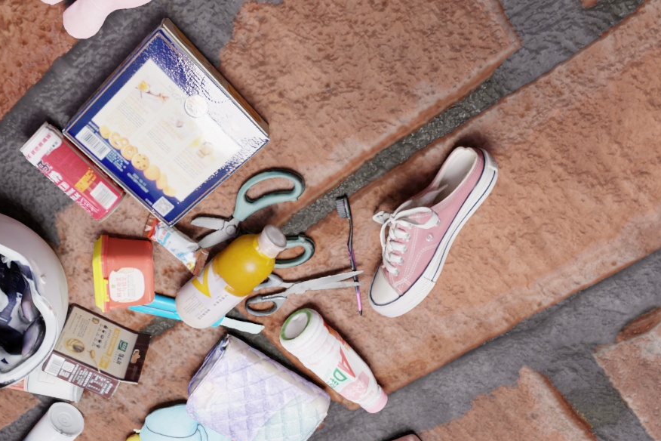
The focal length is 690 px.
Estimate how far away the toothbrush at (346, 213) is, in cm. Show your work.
Opposite edges: (338, 196), (362, 314)
Physical size across the line of sight: about 16.3 cm
Apparent size = sqrt((362 - 338)^2 + (314 - 196)^2) = 120 px
Distance = focal length * physical size / apparent size = 690 * 16.3 / 120 = 93.7 cm
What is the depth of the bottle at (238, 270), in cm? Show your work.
Opposite edges: (182, 321), (280, 230)
Physical size across the line of sight: about 17.5 cm
Apparent size = sqrt((280 - 182)^2 + (321 - 230)^2) = 134 px
Distance = focal length * physical size / apparent size = 690 * 17.5 / 134 = 90.1 cm
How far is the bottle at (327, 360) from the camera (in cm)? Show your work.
Opposite edges: (287, 317), (380, 410)
Physical size across the line of sight: about 19.0 cm
Apparent size = sqrt((380 - 287)^2 + (410 - 317)^2) = 132 px
Distance = focal length * physical size / apparent size = 690 * 19.0 / 132 = 99.3 cm
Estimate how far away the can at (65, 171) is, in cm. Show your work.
Opposite edges: (32, 134), (113, 209)
Physical size across the line of sight: about 13.9 cm
Apparent size = sqrt((113 - 32)^2 + (209 - 134)^2) = 110 px
Distance = focal length * physical size / apparent size = 690 * 13.9 / 110 = 87.2 cm
